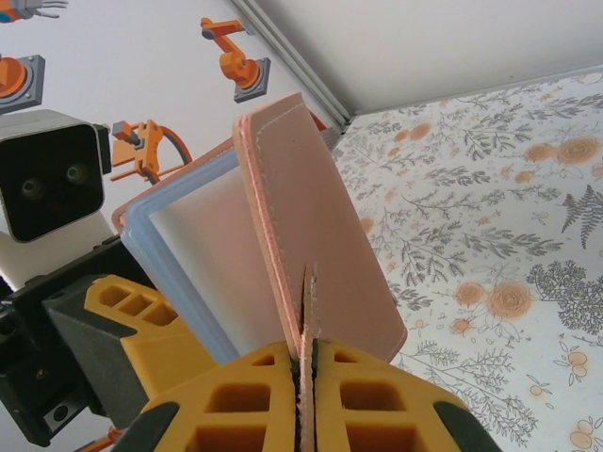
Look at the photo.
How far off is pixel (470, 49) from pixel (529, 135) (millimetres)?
~226 mm
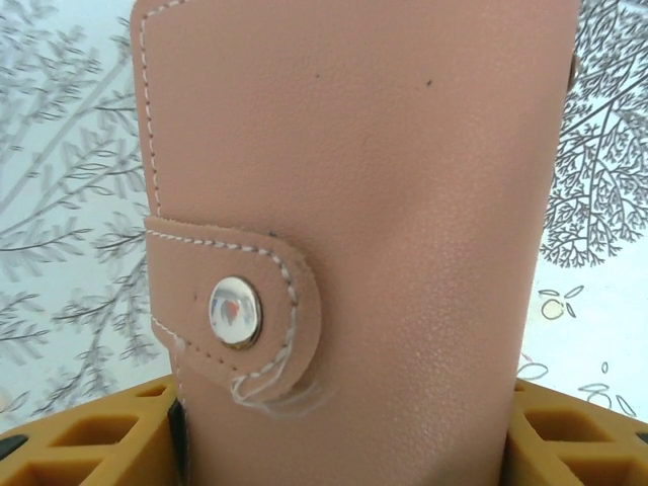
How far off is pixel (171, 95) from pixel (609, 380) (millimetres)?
~125 mm
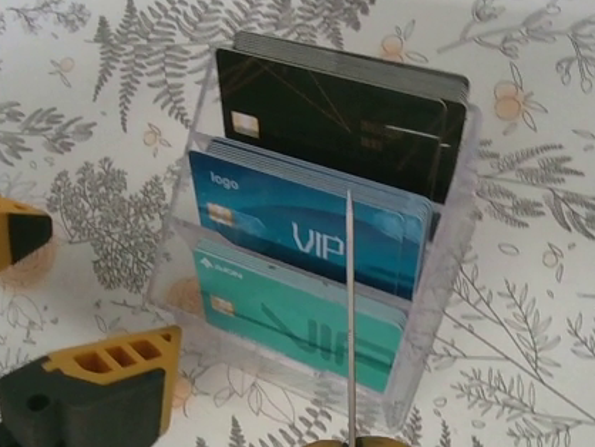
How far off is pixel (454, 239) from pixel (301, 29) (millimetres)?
~130 mm
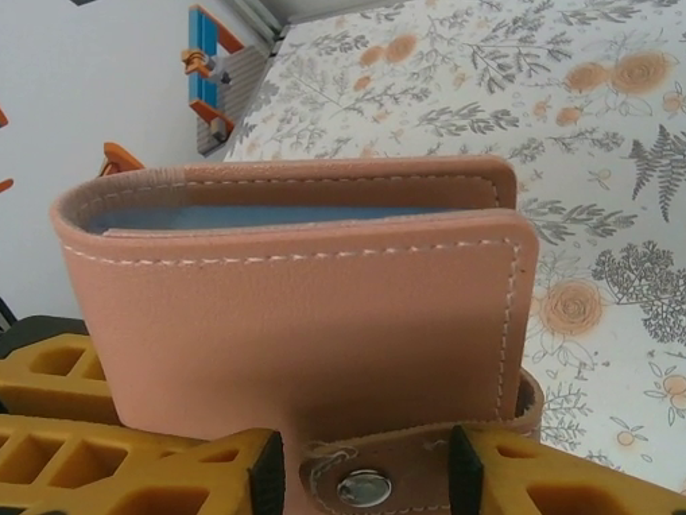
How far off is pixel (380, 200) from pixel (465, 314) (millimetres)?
~24 mm
